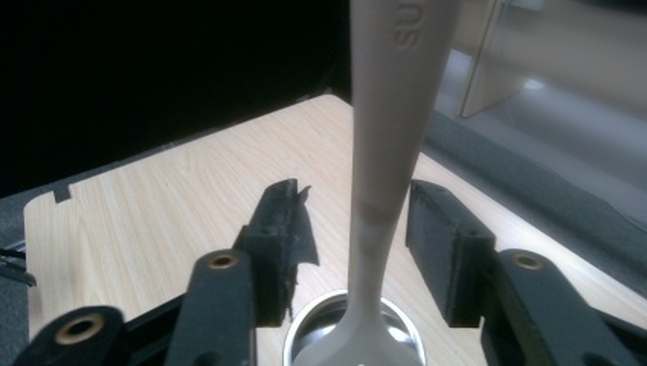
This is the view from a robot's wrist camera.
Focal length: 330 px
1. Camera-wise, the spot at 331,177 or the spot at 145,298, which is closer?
The closer one is the spot at 145,298.
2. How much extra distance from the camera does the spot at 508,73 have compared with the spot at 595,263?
Around 77.8 centimetres, I think.
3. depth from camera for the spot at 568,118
Maybe 209.2 centimetres.
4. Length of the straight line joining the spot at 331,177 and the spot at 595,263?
Around 136.2 centimetres, point to point.
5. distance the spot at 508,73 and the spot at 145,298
My estimate is 235.3 centimetres.
